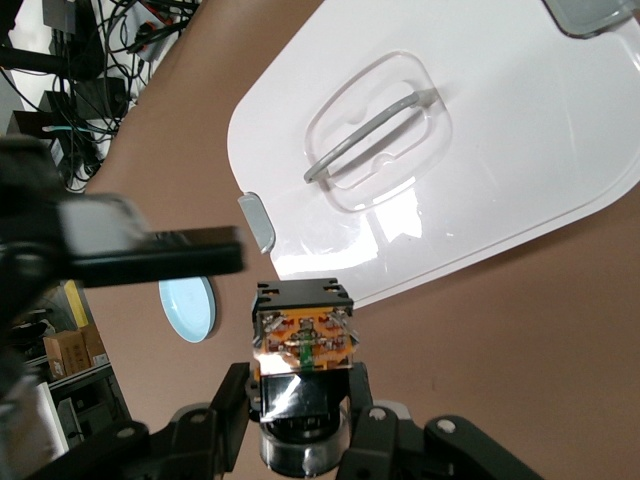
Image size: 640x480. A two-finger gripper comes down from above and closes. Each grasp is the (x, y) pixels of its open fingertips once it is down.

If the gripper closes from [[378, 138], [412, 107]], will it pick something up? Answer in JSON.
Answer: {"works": false, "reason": "too_narrow"}

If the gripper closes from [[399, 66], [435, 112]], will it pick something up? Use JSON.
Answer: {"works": false, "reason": "off_balance"}

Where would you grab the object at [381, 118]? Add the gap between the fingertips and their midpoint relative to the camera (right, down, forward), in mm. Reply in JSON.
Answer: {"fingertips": [[349, 126], [381, 167]], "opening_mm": 43, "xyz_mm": [33, -73, 298]}

